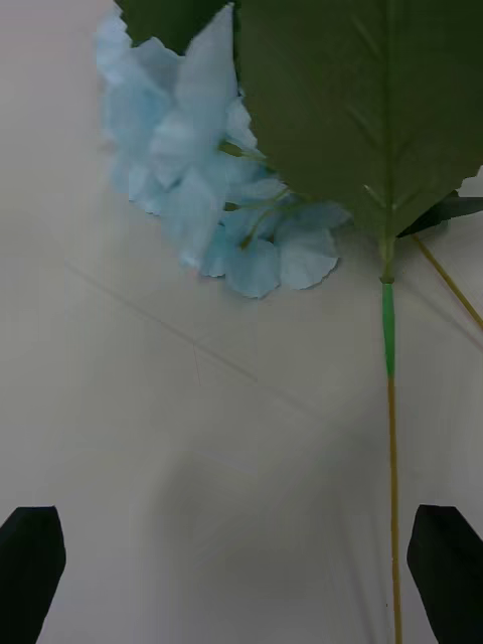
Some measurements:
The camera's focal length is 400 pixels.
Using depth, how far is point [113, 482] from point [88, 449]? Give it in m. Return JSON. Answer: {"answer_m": 0.018}
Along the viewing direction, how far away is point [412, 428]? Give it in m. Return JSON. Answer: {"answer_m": 0.197}
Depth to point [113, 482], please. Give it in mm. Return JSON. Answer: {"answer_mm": 164}
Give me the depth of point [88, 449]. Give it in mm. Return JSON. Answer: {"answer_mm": 166}
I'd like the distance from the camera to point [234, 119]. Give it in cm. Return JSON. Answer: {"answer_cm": 13.6}
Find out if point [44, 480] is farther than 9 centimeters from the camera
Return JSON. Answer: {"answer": true}
